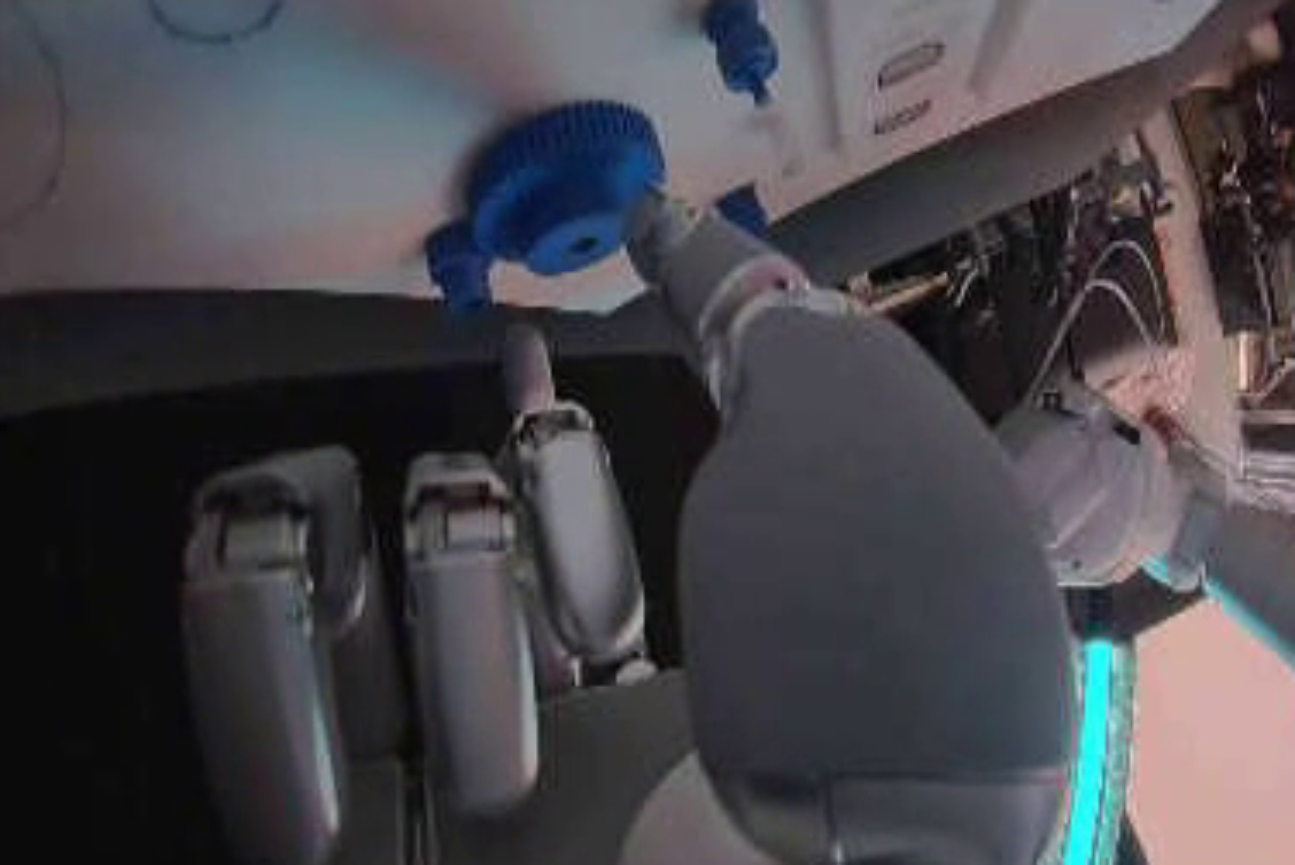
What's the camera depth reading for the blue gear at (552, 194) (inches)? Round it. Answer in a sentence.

Seen from the camera, the blue gear at (552, 194) lies at a depth of 5 in.

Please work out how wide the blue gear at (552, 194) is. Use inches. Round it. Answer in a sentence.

To grasp the blue gear at (552, 194), the gripper must open about 2 in.

